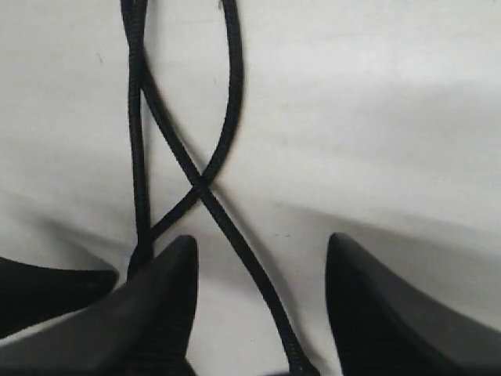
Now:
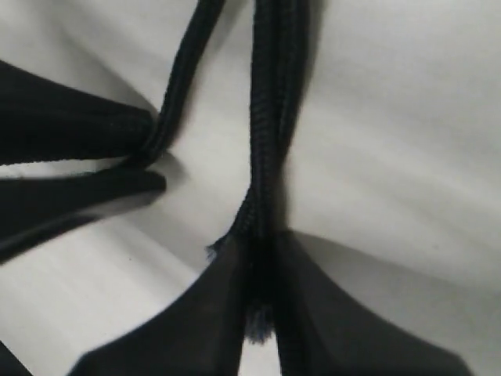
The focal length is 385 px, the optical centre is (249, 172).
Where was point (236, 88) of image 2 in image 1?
hidden
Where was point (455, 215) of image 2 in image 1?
[250, 321]
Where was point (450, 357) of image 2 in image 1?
on the gripper
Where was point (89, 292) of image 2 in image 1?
out of view
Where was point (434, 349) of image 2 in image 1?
on the gripper
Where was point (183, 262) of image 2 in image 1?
out of view
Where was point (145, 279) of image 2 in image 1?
out of view
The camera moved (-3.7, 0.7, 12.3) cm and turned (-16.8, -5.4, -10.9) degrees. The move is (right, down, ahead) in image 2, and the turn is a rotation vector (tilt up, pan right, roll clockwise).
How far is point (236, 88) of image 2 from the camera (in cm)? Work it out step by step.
Match in image 1: hidden, so can't triangulate
Estimated depth: about 11.2 cm
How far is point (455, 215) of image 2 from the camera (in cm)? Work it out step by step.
Match in image 1: (250, 321)
Lens distortion: small
Without the rotation = (250, 321) rotated by (16.8, 5.4, 10.9) degrees = (269, 203)
Shift in x = 269 - 455 = -186 px
Pixels from centre = 269 - 249 = 20 px
Depth = (focal length * move right - pixels from centre * move ahead) / shift = (385 * (-3.7) - 20 * 12.3) / (-186) = (-1424.5 - 246) / (-186) = -1670.5 / (-186) = 9.0 cm
